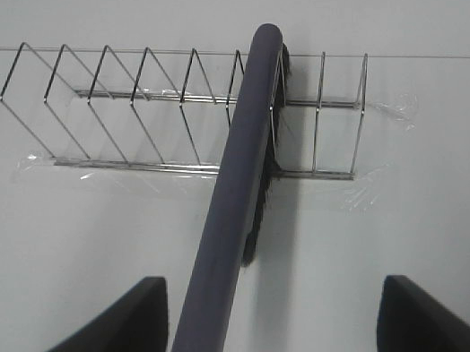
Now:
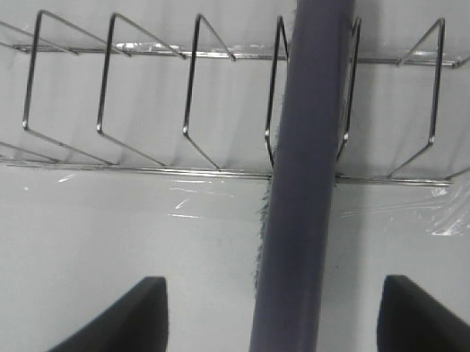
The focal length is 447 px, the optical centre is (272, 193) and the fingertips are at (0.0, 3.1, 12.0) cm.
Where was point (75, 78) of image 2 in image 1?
[110, 112]
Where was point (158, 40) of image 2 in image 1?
[169, 81]
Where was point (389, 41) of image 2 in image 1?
[313, 93]
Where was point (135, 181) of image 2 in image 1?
[145, 176]
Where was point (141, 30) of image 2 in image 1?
[161, 67]
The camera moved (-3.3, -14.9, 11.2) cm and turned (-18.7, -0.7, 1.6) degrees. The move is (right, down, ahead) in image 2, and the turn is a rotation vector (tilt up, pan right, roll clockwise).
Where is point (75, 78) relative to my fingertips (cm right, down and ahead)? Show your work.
Match in image 1: (110, 112)
Lens distortion: small
Without the rotation = (110, 112) rotated by (18.7, 0.7, -1.6) degrees = (92, -48)
Shift in y = -48 - 78 = -126 px
Pixels from centre = -48 - 193 = -241 px
Depth = (focal length * move down - pixels from centre * move ahead) / shift = (447 * (-14.9) - (-241) * 11.2) / (-126) = (-6660.3 - (-2699.2)) / (-126) = -3961.1 / (-126) = 31.4 cm
Right of the camera ≈ -13.7 cm
Down from the camera ≈ -8.0 cm
Offset = (right, down, depth) - fingertips = (-13.7, -8.0, 31.4) - (0.0, 3.1, 12.0) = (-13.7, -11.1, 19.4) cm
Would the fingertips close on that exact spot? no
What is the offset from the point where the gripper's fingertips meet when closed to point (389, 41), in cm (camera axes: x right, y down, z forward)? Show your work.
Match in image 1: (313, 93)
Lens distortion: small
Without the rotation = (313, 93) rotated by (18.7, 0.7, -1.6) degrees = (319, -81)
Shift in y = -81 - 41 = -122 px
Pixels from centre = -81 - 193 = -274 px
Depth = (focal length * move down - pixels from centre * move ahead) / shift = (447 * (-14.9) - (-274) * 11.2) / (-122) = (-6660.3 - (-3068.8)) / (-122) = -3591.5 / (-122) = 29.4 cm
Right of the camera = (x - centre x) * depth / focal length = (389 - 272) * 29.4 / 447 = 7.7 cm
Down from the camera = (y - centre y) * depth / focal length = (41 - 193) * 29.4 / 447 = -10.0 cm
Offset = (right, down, depth) - fingertips = (7.7, -10.0, 29.4) - (0.0, 3.1, 12.0) = (7.7, -13.1, 17.4) cm
Would the fingertips close on that exact spot? no
